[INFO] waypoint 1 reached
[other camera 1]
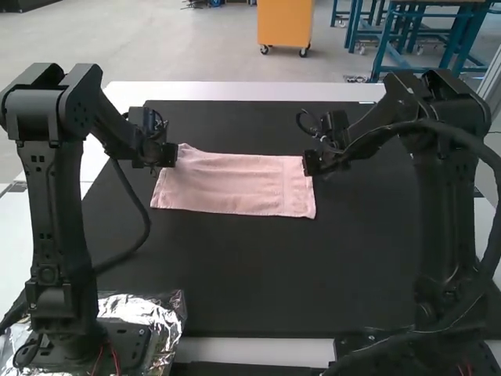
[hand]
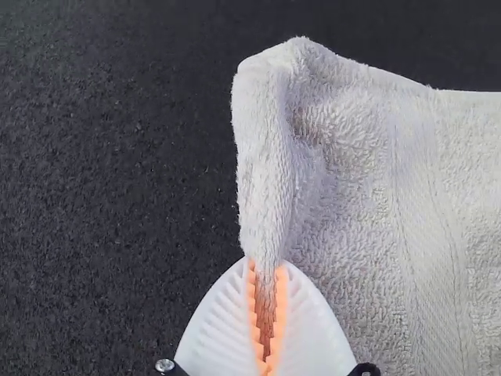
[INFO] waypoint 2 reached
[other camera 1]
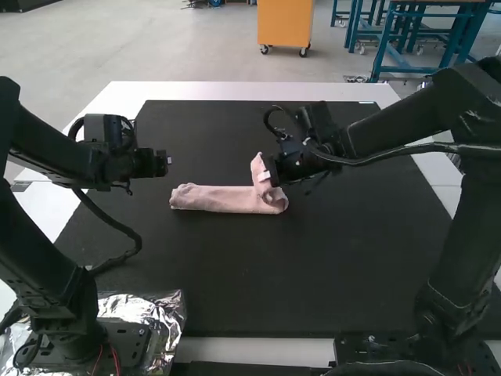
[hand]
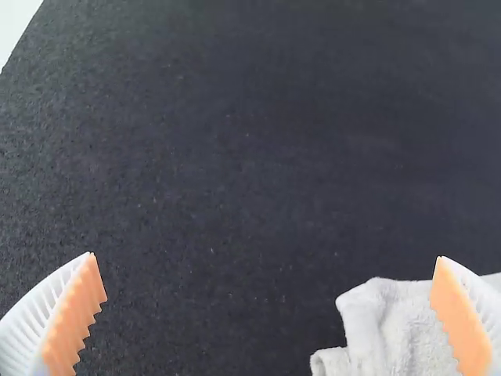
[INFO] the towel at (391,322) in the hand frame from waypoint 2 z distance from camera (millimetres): 224
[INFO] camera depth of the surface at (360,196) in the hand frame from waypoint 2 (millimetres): 273
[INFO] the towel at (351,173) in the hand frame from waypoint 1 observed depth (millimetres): 144
